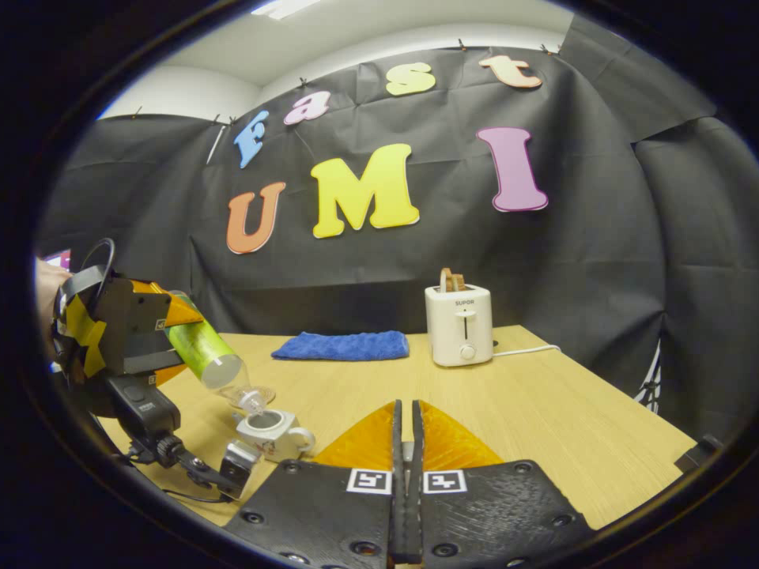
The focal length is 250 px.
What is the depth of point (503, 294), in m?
0.667
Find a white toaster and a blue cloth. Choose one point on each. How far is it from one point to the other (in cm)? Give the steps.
White toaster: at (459, 313), depth ~ 45.4 cm
Blue cloth: at (382, 344), depth ~ 61.0 cm
Difference in the image plane ~ 19.3 cm
Depth difference = 61.0 - 45.4 = 15.6 cm
Straight-line distance = sqrt(difference in the image plane**2 + depth difference**2) = sqrt(19.3**2 + 15.6**2) = 24.8 cm
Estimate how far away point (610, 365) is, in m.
0.526
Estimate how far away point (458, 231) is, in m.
0.648
